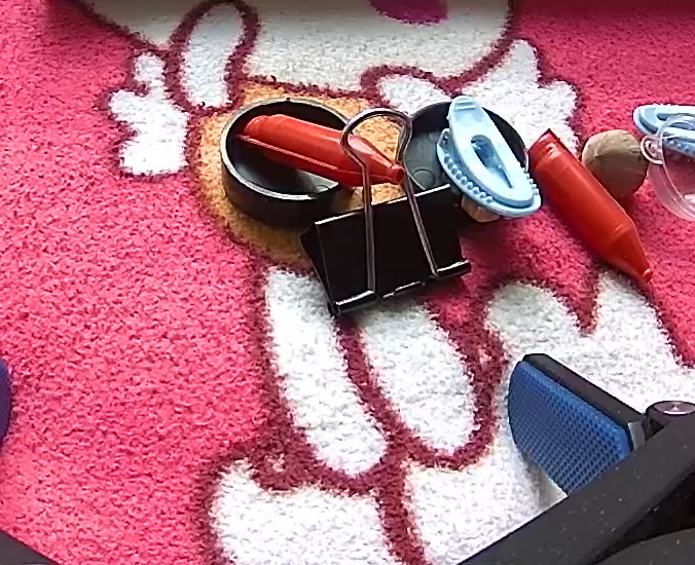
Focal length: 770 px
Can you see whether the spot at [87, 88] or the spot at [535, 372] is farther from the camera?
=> spot at [87, 88]
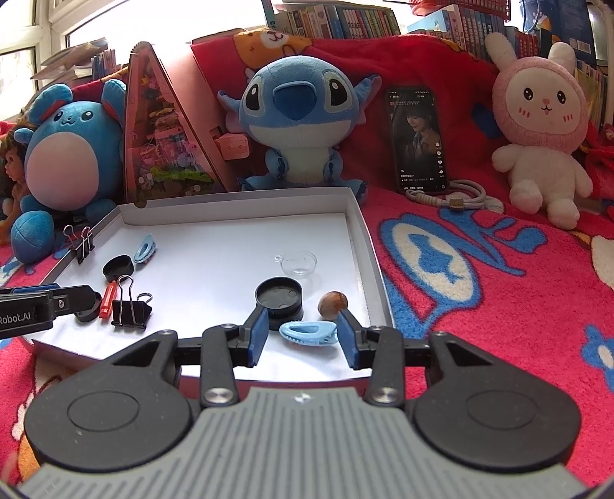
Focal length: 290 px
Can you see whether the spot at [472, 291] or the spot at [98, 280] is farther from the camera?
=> spot at [98, 280]
